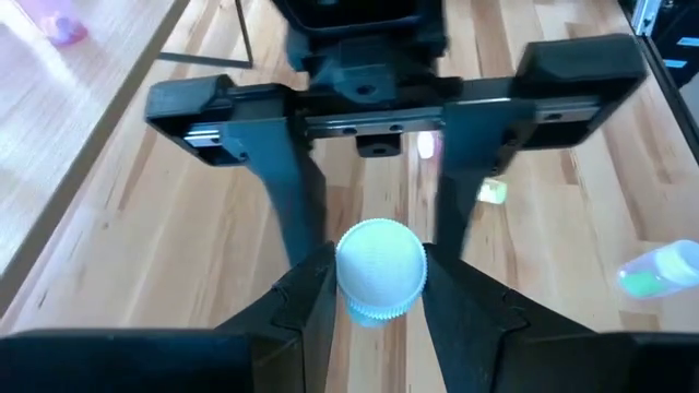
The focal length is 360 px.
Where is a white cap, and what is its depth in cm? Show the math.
Pixel: (379, 254)
Opposite edges: (365, 220), (398, 315)
Span in pixels = sqrt((398 - 365)^2 + (315 - 220)^2) = 101 px
Physical span: about 2.8 cm
Distance = focal length * physical span / span in pixels = 360 * 2.8 / 101 = 10.0 cm
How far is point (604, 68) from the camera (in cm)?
11.3
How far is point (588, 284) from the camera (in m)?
0.306
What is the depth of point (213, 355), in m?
0.034
